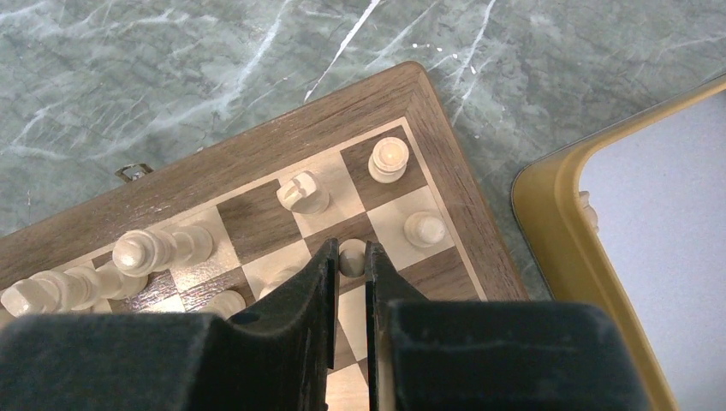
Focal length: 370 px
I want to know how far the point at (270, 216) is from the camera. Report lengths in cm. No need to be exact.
17 cm

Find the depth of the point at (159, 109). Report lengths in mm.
195 mm

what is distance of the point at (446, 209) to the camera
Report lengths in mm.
168 mm

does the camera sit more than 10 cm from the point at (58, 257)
yes

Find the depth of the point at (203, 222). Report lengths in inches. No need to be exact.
7 in

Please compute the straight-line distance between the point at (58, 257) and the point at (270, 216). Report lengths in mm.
98 mm

